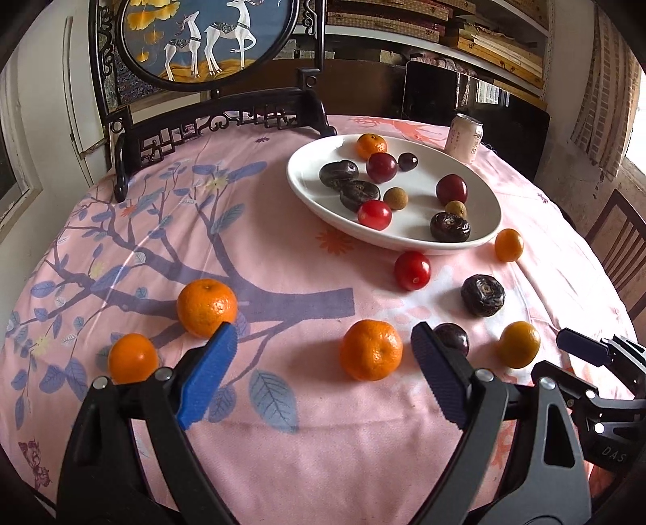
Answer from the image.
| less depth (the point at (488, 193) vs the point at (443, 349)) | point at (443, 349) |
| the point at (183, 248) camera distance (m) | 0.213 |
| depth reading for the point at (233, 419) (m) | 0.119 |
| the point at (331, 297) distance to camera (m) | 0.184 |
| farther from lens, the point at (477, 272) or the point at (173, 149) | point at (173, 149) |
